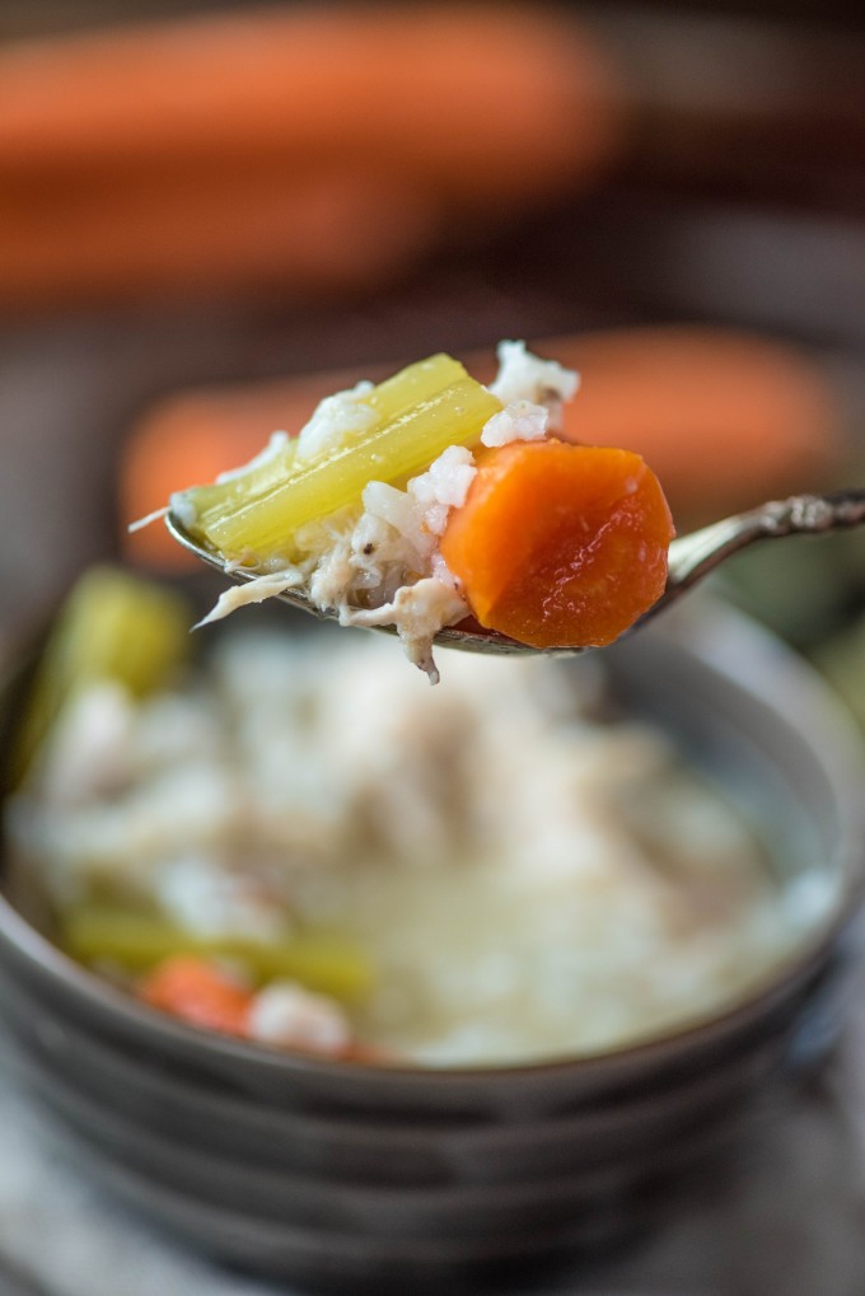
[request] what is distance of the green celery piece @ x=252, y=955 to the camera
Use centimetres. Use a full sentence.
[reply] The range from the camera to the green celery piece @ x=252, y=955 is 30.6 cm.
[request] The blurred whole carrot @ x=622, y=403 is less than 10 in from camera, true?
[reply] No
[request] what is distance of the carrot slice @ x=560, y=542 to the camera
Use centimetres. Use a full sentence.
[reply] The distance from the camera to the carrot slice @ x=560, y=542 is 24.0 cm.
